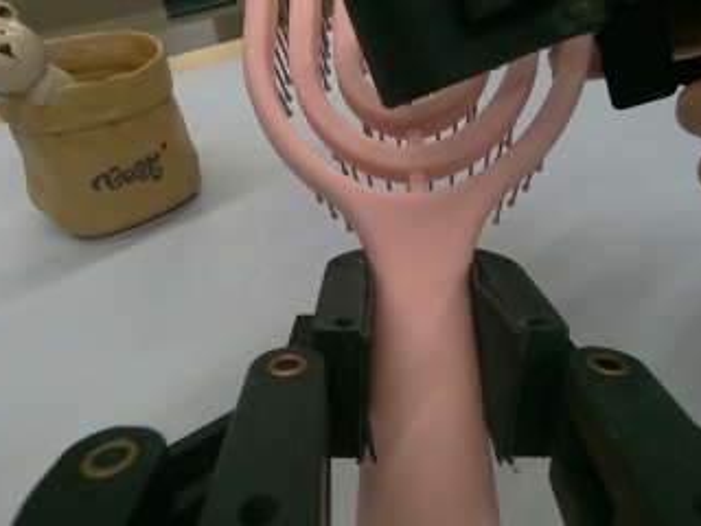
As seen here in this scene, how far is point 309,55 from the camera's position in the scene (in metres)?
0.088

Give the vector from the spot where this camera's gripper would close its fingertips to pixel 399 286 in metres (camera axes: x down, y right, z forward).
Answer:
(-0.004, -0.005, -0.032)

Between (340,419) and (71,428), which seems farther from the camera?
(71,428)

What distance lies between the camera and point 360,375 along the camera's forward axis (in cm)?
6.8

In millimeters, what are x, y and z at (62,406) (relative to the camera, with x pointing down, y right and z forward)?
(54, -109, 183)

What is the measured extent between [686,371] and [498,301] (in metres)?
0.158

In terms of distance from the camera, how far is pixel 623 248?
0.762 ft

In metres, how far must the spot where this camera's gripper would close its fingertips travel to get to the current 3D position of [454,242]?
0.032

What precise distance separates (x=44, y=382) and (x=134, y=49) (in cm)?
16.9

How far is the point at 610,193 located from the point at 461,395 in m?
0.236

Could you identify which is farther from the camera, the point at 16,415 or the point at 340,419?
the point at 16,415

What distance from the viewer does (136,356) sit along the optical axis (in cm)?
19.8

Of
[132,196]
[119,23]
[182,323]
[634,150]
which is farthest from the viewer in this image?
[119,23]

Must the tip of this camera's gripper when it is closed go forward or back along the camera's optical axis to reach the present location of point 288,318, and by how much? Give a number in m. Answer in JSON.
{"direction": "forward", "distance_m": 0.096}

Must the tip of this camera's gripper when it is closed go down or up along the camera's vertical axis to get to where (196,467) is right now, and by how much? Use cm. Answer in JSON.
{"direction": "down", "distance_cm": 2.0}

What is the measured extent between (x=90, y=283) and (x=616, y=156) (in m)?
0.307

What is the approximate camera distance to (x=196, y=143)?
0.319m

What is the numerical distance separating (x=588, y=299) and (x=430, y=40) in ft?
0.587

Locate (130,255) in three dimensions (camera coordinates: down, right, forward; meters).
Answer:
(-0.004, -0.110, 0.242)

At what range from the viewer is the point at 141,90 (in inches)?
8.64

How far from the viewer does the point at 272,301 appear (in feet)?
0.712

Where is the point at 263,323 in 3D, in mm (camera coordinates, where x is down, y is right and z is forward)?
(26, -37, 208)

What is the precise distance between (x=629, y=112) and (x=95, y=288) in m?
0.356

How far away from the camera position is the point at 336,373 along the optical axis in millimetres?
68

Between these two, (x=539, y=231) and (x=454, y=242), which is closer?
(x=454, y=242)

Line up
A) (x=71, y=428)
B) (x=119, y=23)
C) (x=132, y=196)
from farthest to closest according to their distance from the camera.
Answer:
(x=119, y=23) > (x=132, y=196) > (x=71, y=428)

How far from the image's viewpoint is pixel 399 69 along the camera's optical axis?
6.8cm
